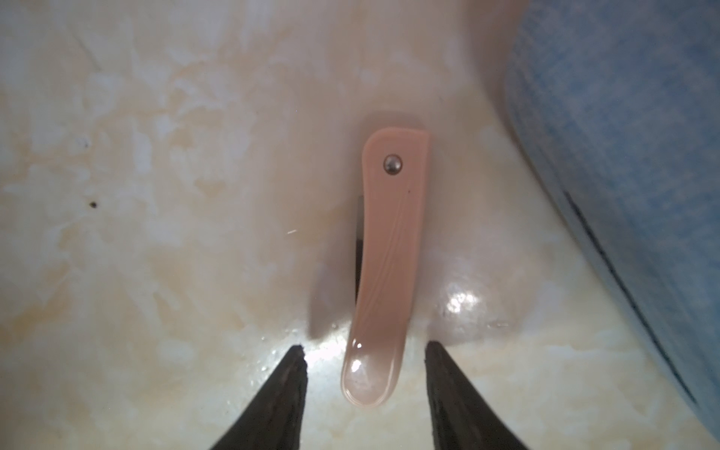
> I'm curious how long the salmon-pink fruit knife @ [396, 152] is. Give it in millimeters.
100 millimeters.
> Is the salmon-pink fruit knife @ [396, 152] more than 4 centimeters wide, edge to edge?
No.
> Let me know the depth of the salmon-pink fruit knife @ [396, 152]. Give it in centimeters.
8.6 centimeters.
